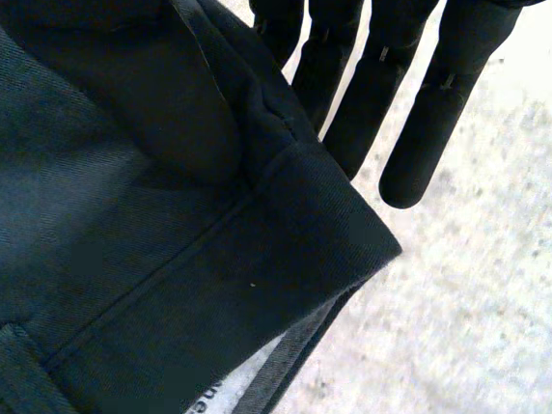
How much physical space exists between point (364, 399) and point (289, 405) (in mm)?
108

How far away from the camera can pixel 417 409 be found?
0.49m

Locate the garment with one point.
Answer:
[124, 256]

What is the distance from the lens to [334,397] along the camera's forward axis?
52.8 cm

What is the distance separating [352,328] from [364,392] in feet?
0.28

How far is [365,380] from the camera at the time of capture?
515 mm

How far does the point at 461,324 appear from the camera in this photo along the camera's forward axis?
0.48 m

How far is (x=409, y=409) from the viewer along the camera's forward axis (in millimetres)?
494

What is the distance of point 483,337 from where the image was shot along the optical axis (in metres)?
0.47

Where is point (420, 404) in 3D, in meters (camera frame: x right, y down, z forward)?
(0.186, 0.254, 0.489)

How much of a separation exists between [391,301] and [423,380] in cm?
10.5

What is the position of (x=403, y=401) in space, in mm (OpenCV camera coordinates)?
(167, 254, 496)

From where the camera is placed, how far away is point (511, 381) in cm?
45.5

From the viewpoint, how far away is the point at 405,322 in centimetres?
50.0
